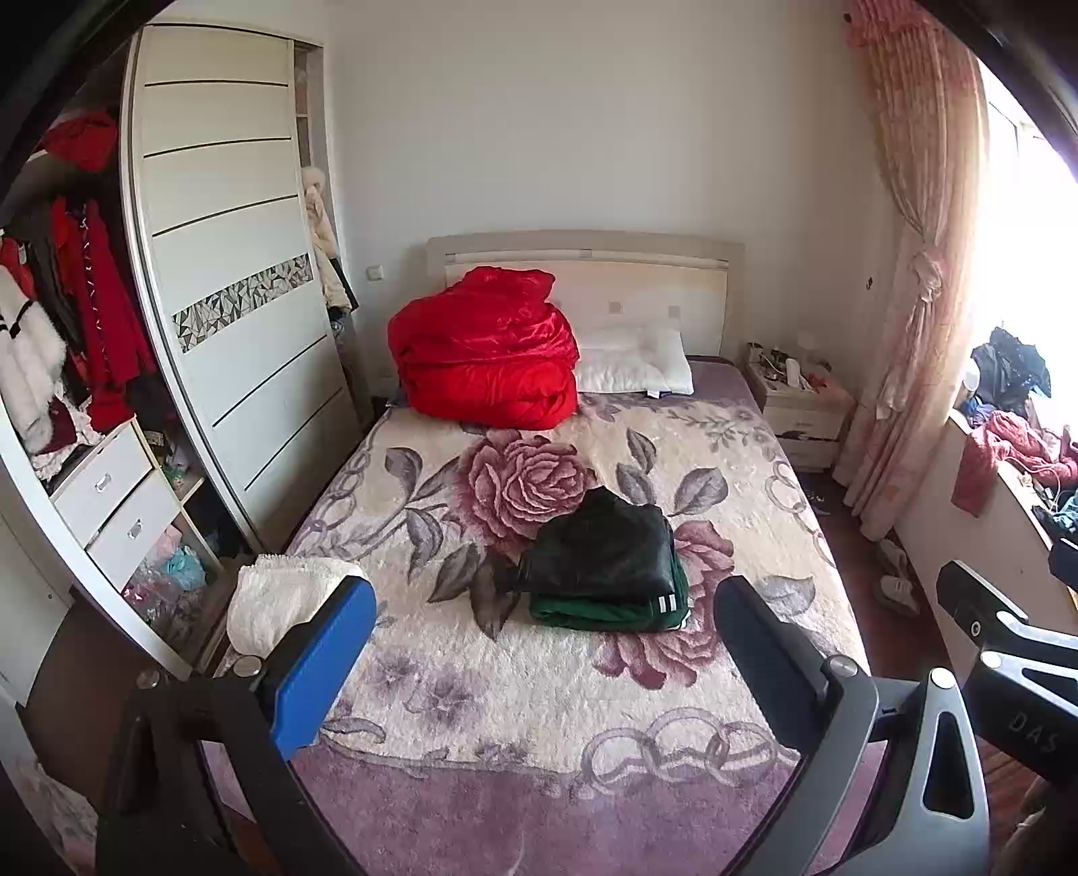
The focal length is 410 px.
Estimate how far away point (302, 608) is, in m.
0.676
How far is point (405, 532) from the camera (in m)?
0.955
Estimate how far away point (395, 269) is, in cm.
171.4
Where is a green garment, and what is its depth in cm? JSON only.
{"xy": [610, 606], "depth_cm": 70.3}
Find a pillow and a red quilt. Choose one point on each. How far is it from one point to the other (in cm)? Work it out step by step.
Pillow: at (637, 360), depth ≈ 150.7 cm
Red quilt: at (483, 368), depth ≈ 119.9 cm
Gap in the image plane ≈ 54.3 cm
Depth gap = 150.7 − 119.9 = 30.8 cm
Total distance = √(gap in the image plane² + depth gap²) = √(54.3² + 30.8²) = 62.4 cm
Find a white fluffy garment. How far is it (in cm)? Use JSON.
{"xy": [281, 596], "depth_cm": 68.7}
